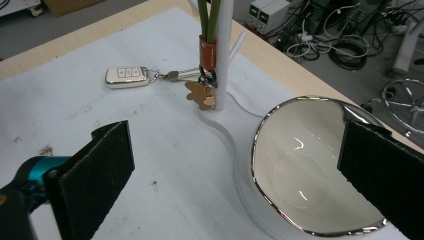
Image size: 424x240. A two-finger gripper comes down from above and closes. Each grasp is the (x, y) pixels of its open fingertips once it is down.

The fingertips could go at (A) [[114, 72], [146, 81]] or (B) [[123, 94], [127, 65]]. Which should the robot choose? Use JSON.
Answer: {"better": "B", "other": "too_narrow"}

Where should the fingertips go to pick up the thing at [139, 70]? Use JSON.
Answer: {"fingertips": [[102, 86], [154, 73]]}

